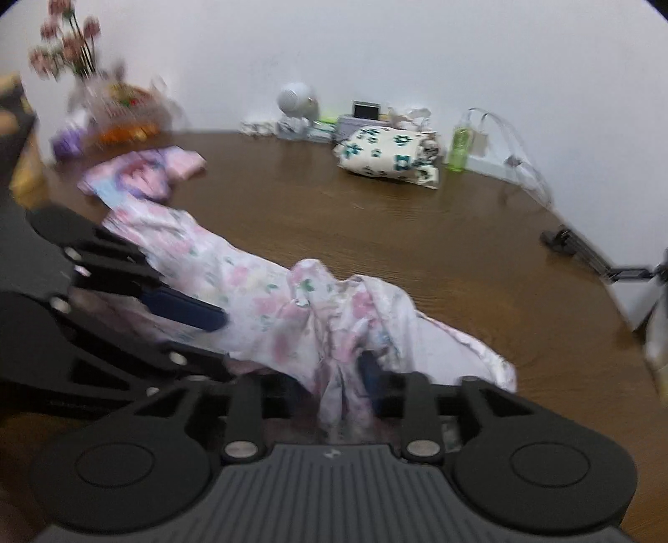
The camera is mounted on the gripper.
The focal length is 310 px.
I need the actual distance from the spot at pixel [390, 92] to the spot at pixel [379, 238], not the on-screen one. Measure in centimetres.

43.5

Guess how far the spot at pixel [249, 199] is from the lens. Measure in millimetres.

441

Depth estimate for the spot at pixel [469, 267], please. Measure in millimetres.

305

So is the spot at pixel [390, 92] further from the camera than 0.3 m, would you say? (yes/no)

yes

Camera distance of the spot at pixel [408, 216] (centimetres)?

39.4

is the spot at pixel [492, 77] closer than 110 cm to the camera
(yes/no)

yes

